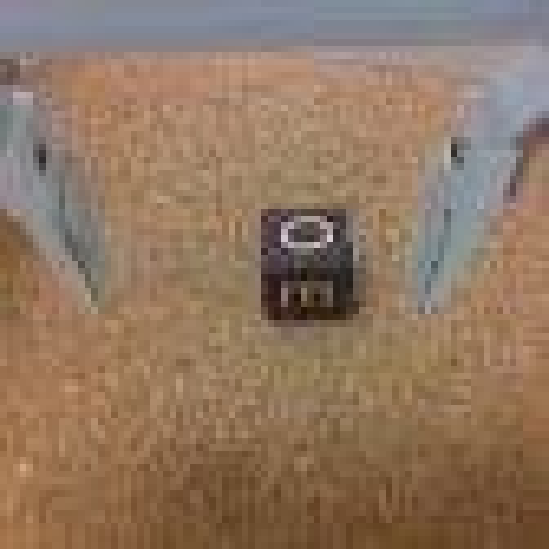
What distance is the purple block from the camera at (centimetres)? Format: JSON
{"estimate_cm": 27}
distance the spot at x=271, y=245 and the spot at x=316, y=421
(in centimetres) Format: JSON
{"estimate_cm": 7}
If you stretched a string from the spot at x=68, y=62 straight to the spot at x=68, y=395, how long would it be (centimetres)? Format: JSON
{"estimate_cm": 24}
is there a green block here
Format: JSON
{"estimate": false}
